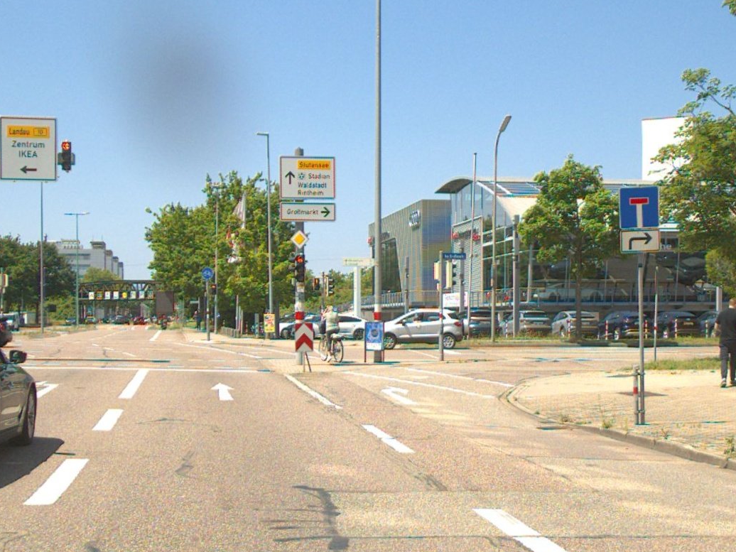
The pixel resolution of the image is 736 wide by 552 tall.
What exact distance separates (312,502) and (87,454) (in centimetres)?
404

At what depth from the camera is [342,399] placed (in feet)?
71.2

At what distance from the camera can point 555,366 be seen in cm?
3318

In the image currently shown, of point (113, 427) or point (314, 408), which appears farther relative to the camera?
point (314, 408)

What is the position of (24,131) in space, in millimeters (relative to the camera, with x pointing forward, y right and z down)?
(34225, -10127, -4039)

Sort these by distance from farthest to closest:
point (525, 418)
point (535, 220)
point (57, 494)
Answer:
point (535, 220) → point (525, 418) → point (57, 494)

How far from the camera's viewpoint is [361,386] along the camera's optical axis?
2548cm

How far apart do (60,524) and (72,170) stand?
27.0 metres

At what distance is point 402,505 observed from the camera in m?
9.71

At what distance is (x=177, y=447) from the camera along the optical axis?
13.5 meters

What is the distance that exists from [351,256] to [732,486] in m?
26.5

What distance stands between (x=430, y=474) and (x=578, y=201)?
4220cm

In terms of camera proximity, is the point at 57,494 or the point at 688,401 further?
the point at 688,401

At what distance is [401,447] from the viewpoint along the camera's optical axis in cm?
1381

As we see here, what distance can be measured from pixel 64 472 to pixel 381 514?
145 inches

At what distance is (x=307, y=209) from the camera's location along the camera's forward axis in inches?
1382

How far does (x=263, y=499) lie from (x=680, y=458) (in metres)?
6.01

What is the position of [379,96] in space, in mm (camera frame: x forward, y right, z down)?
(37328, 359, -5532)

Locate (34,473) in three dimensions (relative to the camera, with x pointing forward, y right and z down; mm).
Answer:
(11256, -3275, 1845)

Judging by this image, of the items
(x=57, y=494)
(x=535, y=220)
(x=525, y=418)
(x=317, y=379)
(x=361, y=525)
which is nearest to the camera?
(x=361, y=525)

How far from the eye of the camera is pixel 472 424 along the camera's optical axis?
17.1 m

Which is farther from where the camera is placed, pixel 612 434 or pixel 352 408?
pixel 352 408

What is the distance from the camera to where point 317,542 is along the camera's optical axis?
7.87 m
